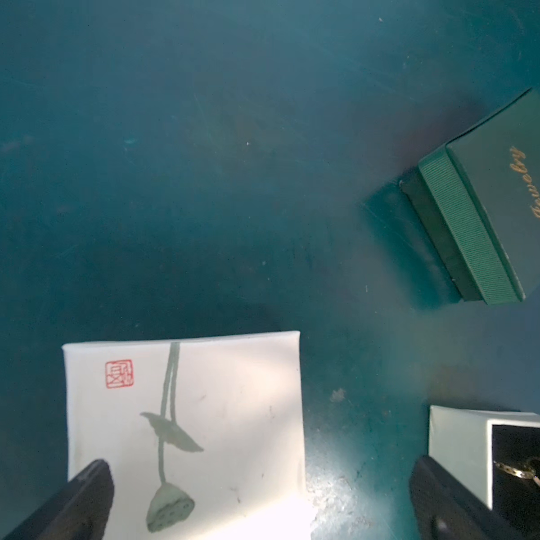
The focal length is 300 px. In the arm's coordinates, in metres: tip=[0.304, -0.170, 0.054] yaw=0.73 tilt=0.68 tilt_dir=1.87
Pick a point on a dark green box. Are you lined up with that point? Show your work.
Dark green box: pixel (495, 194)
Spot straight below the gripper: (245, 435)
Error right in the image: about 0.124 m
Error up in the image: about 0.100 m
Image right, in the arm's axes = (cos(yaw), sin(yaw)) = (cos(0.73), sin(0.73)) = (0.745, 0.667)
Image up, in the arm's axes = (-sin(yaw), cos(yaw)) = (-0.667, 0.745)
Move = error right * image right + error up * image up = 0.124 * (0.745, 0.667) + 0.100 * (-0.667, 0.745) = (0.026, 0.157) m
New position = tip + move = (0.304, -0.170) + (0.026, 0.157) = (0.330, -0.013) m
Distance to move = sqrt(0.026^2 + 0.157^2) = 0.159 m
Lined up (within 0.02 m)? 0.159 >= 0.02, so no
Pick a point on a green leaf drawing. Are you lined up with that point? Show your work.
Green leaf drawing: pixel (168, 430)
Spot straight below the gripper: (245, 435)
Error right in the image: about -0.028 m
Error up in the image: about 0.005 m
Image right, in the arm's axes = (cos(yaw), sin(yaw)) = (cos(0.73), sin(0.73)) = (0.745, 0.667)
Image up, in the arm's axes = (-sin(yaw), cos(yaw)) = (-0.667, 0.745)
Move = error right * image right + error up * image up = -0.028 * (0.745, 0.667) + 0.005 * (-0.667, 0.745) = (-0.024, -0.015) m
New position = tip + move = (0.304, -0.170) + (-0.024, -0.015) = (0.280, -0.185) m
Distance to move = sqrt((-0.024)^2 + (-0.015)^2) = 0.028 m
Lined up (within 0.02 m)? 0.028 >= 0.02, so no
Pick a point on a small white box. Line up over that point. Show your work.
Small white box: pixel (459, 428)
Spot straight below the gripper: (245, 435)
Error right in the image: about 0.116 m
Error up in the image: about -0.010 m, ignoring height (the point only appears above the landing spot because of the viewpoint)
Image right, in the arm's axes = (cos(yaw), sin(yaw)) = (cos(0.73), sin(0.73)) = (0.745, 0.667)
Image up, in the arm's axes = (-sin(yaw), cos(yaw)) = (-0.667, 0.745)
Move = error right * image right + error up * image up = 0.116 * (0.745, 0.667) + (-0.010) * (-0.667, 0.745) = (0.093, 0.070) m
New position = tip + move = (0.304, -0.170) + (0.093, 0.070) = (0.397, -0.100) m
Distance to move = sqrt(0.093^2 + 0.070^2) = 0.116 m
Lined up before moving (within 0.02 m)? 0.116 >= 0.02, so no
